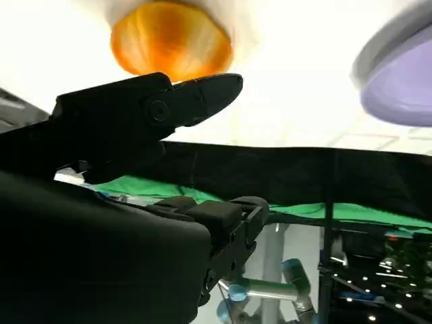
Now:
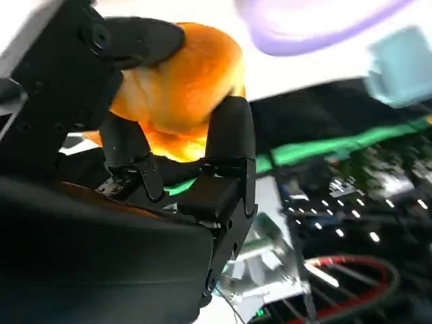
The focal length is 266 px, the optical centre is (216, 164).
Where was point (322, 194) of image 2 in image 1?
[366, 267]
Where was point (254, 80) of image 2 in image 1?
[343, 131]
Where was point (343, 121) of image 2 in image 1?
[421, 201]
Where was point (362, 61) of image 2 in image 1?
out of view
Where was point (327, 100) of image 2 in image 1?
[410, 174]
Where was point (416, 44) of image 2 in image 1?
out of view
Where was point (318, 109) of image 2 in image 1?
[396, 179]
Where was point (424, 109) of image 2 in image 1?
out of view
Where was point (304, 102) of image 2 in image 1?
[383, 167]
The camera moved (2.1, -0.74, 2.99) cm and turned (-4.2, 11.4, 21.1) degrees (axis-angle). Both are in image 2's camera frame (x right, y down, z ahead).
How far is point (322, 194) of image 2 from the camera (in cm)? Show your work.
Match in image 1: (366, 267)
Lens distortion: small
Corrected for the turn = (366, 267) rotated by (4.2, -11.4, -21.1) degrees = (321, 192)
Disparity in y = 192 − 194 = -2 px, too small to triangulate
Depth by eye ≈ 436.0 cm
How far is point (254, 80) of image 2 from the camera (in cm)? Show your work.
Match in image 1: (343, 131)
Lens distortion: small
Corrected for the turn = (343, 131) rotated by (4.2, -11.4, -21.1) degrees = (263, 82)
Disparity in x = 263 − 254 = 9 px, too small to triangulate
Depth by eye ≈ 40.0 cm
